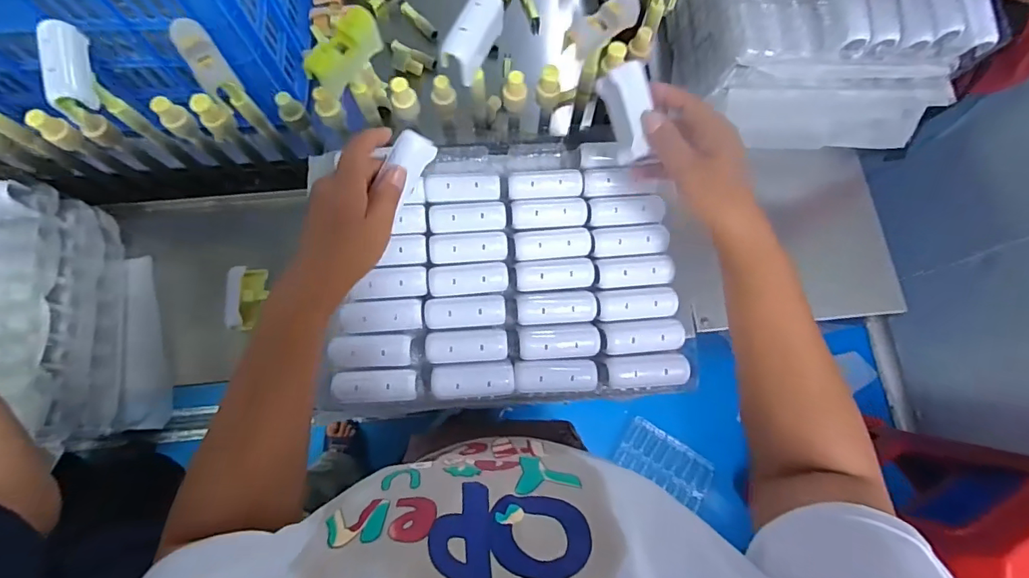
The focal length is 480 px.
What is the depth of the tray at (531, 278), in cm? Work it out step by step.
Opposite edges: (331, 330), (694, 330)
True size ~ 36.5 cm
Size in the image = 694 - 331 = 363 px
Distance from the camera = focal length * true size / size in the image = 480 * 36.5 / 363 = 48.3 cm
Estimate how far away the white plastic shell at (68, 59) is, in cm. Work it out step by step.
Opposite edges: (38, 23), (99, 110)
True size ~ 9.0 cm
Size in the image = sqrt((99 - 38)**2 + (110 - 23)**2) = 106 px
Distance from the camera = focal length * true size / size in the image = 480 * 9.0 / 106 = 40.8 cm
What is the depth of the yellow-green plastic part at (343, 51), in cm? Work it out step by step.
Opposite edges: (373, 16), (318, 82)
True size ~ 7.7 cm
Size in the image = sqrt((373 - 318)**2 + (82 - 16)**2) = 86 px
Distance from the camera = focal length * true size / size in the image = 480 * 7.7 / 86 = 43.0 cm
